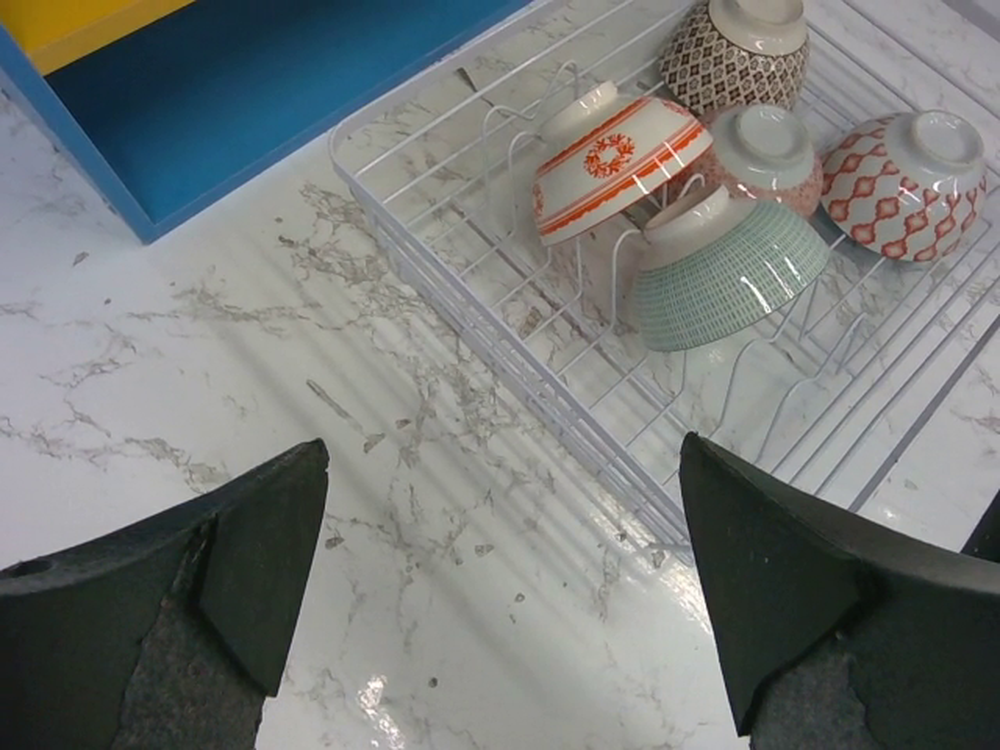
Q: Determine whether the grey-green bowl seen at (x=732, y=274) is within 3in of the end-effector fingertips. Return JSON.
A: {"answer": false}
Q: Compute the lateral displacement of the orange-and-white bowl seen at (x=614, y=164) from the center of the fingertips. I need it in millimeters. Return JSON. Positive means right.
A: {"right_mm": 56}
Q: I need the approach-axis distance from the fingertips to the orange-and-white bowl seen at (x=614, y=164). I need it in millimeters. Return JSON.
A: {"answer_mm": 203}
